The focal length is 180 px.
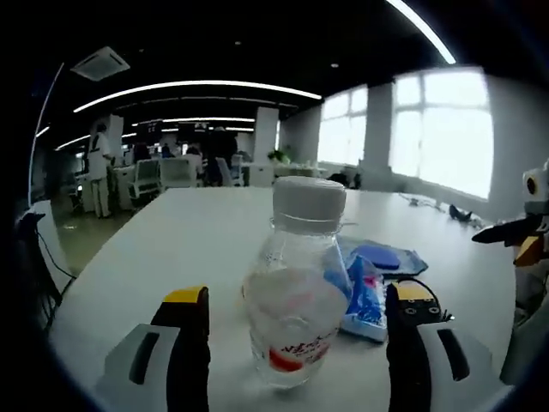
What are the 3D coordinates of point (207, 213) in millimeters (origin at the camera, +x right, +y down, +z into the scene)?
(-269, 8, 530)

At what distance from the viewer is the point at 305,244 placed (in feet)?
0.25

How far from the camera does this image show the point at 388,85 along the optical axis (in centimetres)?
229.3

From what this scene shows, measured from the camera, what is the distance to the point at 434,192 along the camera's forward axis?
6.286ft

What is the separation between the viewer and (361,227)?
1.746 feet

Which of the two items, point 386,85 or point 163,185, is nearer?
point 163,185

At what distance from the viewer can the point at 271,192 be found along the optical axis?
2.941 feet

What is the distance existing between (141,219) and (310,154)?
15.834 ft

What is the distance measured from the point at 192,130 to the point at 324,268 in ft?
11.23

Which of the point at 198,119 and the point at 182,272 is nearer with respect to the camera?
the point at 182,272

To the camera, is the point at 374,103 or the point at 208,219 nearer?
the point at 208,219

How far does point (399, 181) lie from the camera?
246.0 centimetres

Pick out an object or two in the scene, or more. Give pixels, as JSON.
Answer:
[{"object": "clear bottle", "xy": [296, 297]}]

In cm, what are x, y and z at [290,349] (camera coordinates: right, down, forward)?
(-0.1, 7.4, 7.7)

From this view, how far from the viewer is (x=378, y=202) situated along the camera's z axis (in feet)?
3.00

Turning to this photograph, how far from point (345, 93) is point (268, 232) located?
4.19 m

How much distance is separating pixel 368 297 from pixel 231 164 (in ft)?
8.70

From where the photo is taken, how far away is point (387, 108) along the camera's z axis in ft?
8.00
